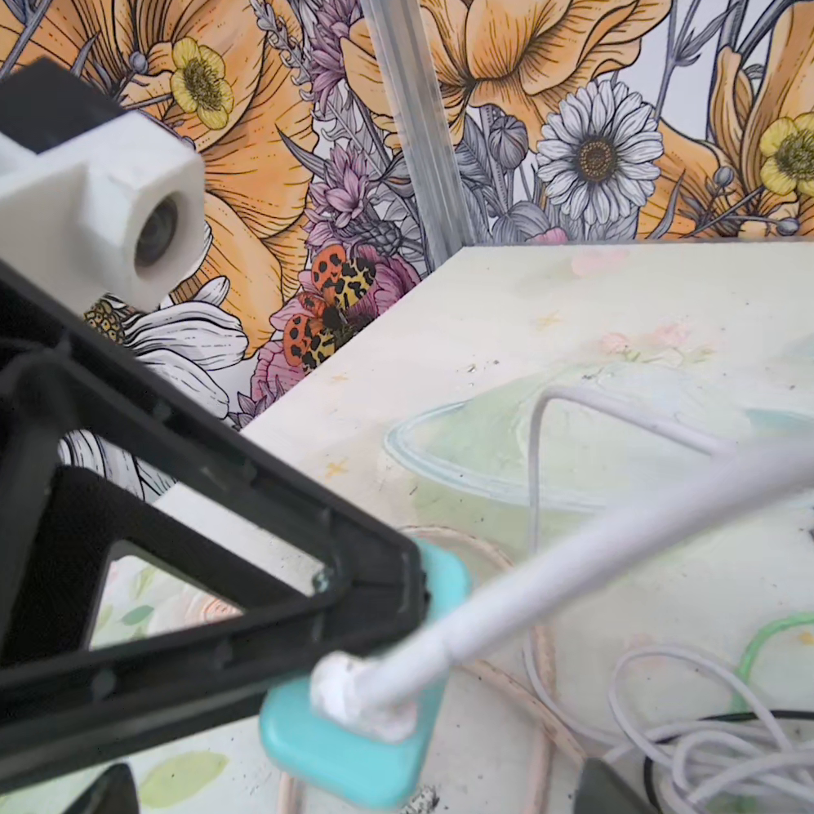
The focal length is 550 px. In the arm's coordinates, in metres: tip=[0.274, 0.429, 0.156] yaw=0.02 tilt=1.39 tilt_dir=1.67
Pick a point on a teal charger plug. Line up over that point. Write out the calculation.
Teal charger plug: pixel (367, 771)
Going straight down, the gripper lands at: (349, 792)
Error right in the image ≈ 0.010 m
Error up in the image ≈ -0.006 m (measured parallel to the ground, though from here the point appears above the landing spot)
Image right, in the arm's axes = (cos(yaw), sin(yaw)) = (cos(0.02), sin(0.02)) = (1.000, 0.020)
Image up, in the arm's axes = (-sin(yaw), cos(yaw)) = (-0.020, 1.000)
Move = error right × image right + error up × image up = 0.010 × (1.000, 0.020) + (-0.006) × (-0.020, 1.000) = (0.010, -0.006) m
New position = tip + move = (0.274, 0.429) + (0.010, -0.006) = (0.284, 0.423) m
Distance to move = √(0.010² + (-0.006)²) = 0.012 m
Lined up before the move (within 0.02 m)? 0.012 < 0.02, so yes
